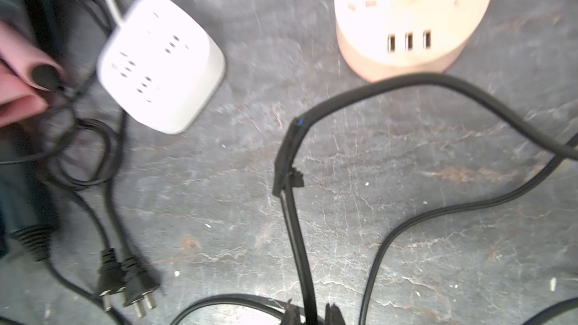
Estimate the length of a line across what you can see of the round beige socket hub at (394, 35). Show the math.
True size ≈ 9.3 cm
Edge pixels: (337, 35), (470, 35)
Apparent size = 470 - 337 = 133 px
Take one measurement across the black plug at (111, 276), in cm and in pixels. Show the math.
True size ≈ 5.3 cm
Edge pixels: (107, 311), (115, 254)
Apparent size = √((115 - 107)² + (311 - 254)²) = 58 px
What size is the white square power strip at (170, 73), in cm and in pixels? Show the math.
True size ≈ 10.6 cm
Edge pixels: (114, 31), (207, 101)
Apparent size = √((207 - 114)² + (101 - 31)²) = 116 px
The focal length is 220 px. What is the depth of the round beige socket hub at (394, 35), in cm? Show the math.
Depth = focal length × true size / apparent size = 220 × 9.3 / 133 = 15.4 cm
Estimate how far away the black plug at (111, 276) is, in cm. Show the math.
Depth = focal length × true size / apparent size = 220 × 5.3 / 58 = 20.1 cm
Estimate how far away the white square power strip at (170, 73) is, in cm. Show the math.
Depth = focal length × true size / apparent size = 220 × 10.6 / 116 = 20.1 cm
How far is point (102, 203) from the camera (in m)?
0.23
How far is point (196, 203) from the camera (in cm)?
21.5
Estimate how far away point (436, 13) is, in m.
0.16
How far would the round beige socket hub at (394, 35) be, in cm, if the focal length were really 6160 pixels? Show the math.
Depth = focal length × true size / apparent size = 6160 × 9.3 / 133 = 430.7 cm
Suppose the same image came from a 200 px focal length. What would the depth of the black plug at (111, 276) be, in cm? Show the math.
Depth = focal length × true size / apparent size = 200 × 5.3 / 58 = 18.3 cm
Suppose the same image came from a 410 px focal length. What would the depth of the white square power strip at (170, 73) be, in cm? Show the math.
Depth = focal length × true size / apparent size = 410 × 10.6 / 116 = 37.5 cm
